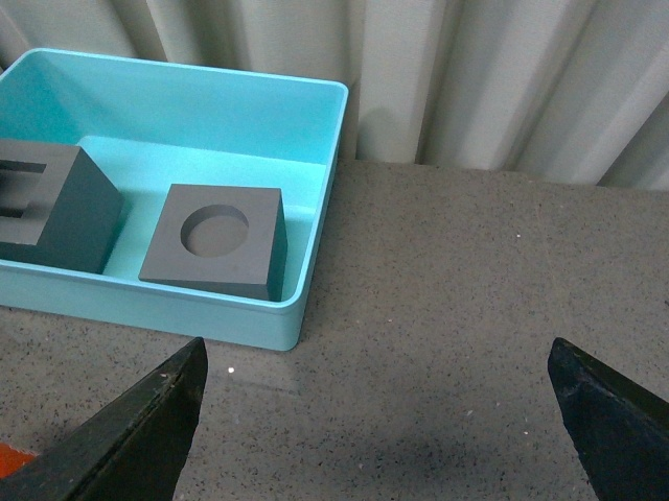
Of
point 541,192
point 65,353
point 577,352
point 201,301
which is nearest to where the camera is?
point 577,352

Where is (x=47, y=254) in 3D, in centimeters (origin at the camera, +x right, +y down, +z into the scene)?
(-21.9, -0.1, 31.4)

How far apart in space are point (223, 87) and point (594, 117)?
37.6 cm

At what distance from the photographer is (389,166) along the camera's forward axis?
46.9 centimetres

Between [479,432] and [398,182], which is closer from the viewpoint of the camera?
[479,432]

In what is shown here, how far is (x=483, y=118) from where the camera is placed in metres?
0.433

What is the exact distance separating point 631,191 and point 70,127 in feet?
2.061

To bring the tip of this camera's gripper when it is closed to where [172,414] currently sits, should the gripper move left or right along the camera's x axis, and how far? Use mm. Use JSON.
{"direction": "left", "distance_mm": 40}

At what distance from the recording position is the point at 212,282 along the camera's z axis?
0.284 m

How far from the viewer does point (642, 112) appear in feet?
1.295

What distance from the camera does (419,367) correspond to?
33.5 cm

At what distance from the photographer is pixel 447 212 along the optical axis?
0.431m

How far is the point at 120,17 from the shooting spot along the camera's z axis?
1.269 ft

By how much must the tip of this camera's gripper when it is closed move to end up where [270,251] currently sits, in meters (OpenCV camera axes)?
(-0.054, -0.026, 0.199)

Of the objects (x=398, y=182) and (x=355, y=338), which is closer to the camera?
(x=355, y=338)

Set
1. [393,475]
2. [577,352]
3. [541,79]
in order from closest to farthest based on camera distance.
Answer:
[577,352] < [393,475] < [541,79]

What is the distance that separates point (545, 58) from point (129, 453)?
1.389 ft

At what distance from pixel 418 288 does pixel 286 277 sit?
12.0cm

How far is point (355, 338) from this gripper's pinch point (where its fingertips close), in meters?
0.253

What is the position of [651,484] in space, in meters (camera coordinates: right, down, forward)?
(0.055, 0.040, 0.072)

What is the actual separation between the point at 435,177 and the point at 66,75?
0.398m

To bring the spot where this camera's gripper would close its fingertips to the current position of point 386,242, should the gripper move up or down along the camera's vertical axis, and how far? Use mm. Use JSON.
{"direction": "up", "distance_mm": 35}

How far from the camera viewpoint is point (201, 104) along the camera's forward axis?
424mm

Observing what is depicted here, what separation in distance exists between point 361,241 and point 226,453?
0.217 metres

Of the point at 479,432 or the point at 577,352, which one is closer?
the point at 577,352

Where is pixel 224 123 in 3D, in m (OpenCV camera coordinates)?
(-0.117, -0.140, 0.439)

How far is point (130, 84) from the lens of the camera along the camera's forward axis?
41.7 cm
